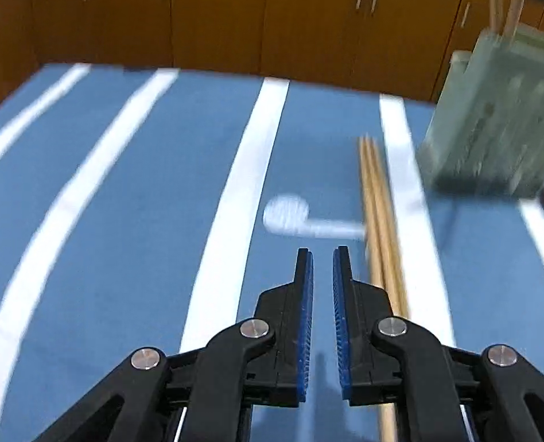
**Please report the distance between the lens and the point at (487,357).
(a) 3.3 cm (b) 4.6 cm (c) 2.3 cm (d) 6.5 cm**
(d) 6.5 cm

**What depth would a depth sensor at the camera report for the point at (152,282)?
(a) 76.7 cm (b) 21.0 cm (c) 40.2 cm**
(b) 21.0 cm

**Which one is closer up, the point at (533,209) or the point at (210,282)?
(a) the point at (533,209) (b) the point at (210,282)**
(b) the point at (210,282)

